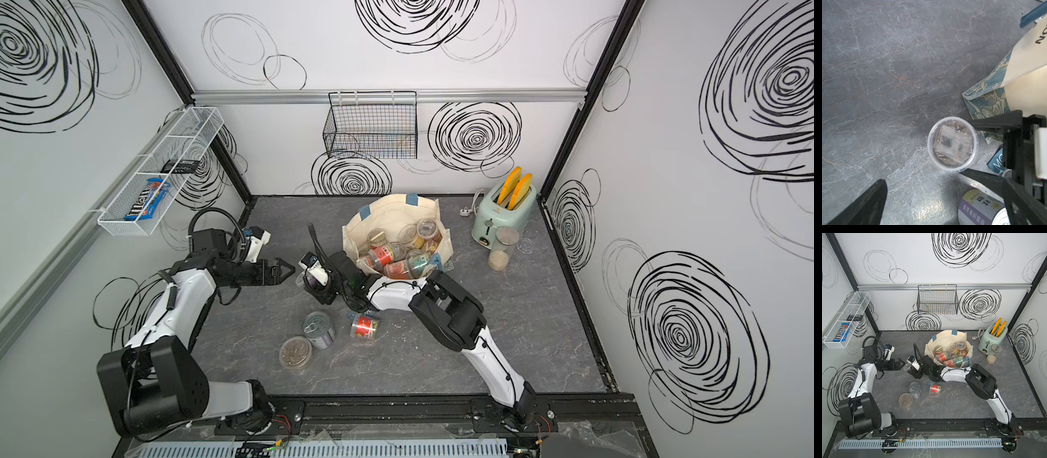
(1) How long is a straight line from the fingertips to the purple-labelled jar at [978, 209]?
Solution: 15.8 centimetres.
